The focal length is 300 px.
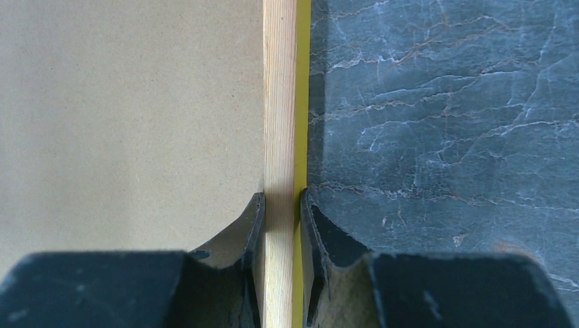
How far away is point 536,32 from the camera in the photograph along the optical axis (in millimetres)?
108

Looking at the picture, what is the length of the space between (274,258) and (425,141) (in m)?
0.091

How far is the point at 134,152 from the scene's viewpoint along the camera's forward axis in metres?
0.179

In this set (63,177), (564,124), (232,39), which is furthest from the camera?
(63,177)

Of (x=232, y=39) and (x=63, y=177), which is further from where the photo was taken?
(x=63, y=177)

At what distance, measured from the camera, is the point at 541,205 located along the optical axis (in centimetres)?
11.9

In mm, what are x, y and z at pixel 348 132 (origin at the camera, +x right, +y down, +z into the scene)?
(28, -15, 139)

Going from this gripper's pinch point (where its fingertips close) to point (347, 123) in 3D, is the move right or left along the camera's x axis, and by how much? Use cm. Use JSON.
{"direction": "right", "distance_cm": 2.9}

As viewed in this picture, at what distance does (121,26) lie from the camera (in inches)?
6.40

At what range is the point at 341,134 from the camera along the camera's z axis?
14.0cm

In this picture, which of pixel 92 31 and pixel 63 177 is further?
pixel 63 177

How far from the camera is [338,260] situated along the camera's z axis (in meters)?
0.070

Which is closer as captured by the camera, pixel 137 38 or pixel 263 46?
pixel 263 46

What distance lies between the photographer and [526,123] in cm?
11.5

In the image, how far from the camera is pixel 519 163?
118 millimetres

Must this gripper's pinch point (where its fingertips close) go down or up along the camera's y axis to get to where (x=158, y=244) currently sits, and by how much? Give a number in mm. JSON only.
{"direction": "down", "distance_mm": 35}

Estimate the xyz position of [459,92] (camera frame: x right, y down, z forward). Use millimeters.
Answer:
(70, -30, 120)

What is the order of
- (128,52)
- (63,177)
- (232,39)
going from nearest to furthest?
(232,39) → (128,52) → (63,177)

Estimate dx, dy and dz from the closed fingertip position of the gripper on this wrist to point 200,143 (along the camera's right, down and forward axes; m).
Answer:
(-0.047, -0.028, 0.013)

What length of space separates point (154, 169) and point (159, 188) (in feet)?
0.039

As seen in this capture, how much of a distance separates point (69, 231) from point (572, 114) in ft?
0.980

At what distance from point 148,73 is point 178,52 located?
2.3 cm

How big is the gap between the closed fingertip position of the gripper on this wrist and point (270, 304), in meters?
0.058

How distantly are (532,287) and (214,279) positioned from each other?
0.131ft

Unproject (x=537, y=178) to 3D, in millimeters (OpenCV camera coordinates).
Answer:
(100, 5, 118)

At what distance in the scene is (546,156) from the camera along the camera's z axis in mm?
115

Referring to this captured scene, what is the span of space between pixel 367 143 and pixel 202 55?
94 mm
